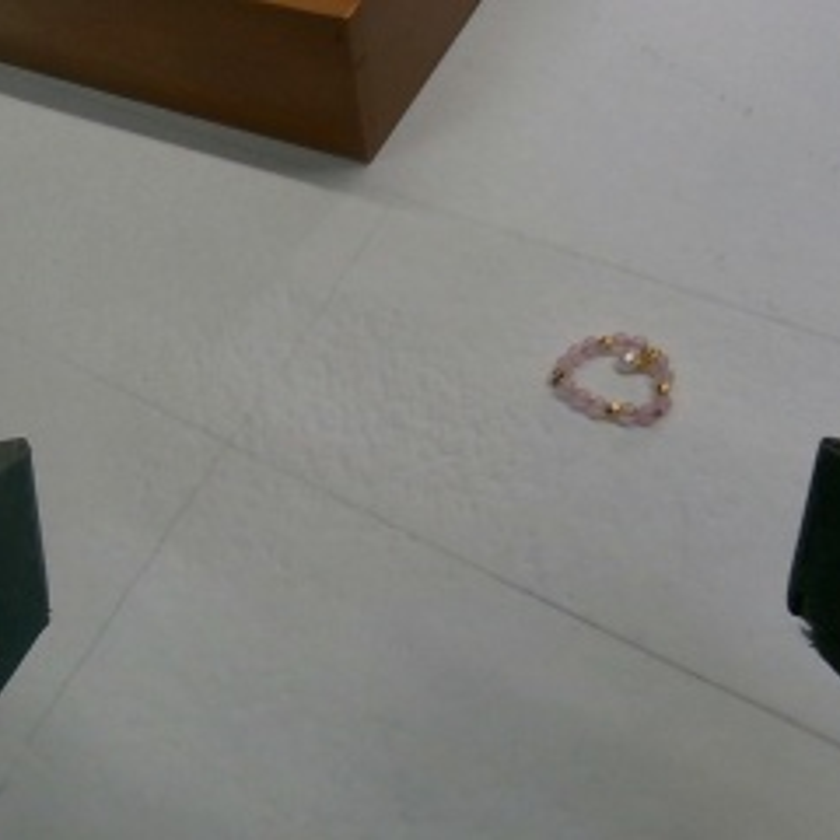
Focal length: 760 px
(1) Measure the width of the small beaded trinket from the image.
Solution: 3 centimeters
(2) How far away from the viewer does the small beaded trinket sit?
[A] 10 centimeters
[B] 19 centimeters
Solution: [B] 19 centimeters
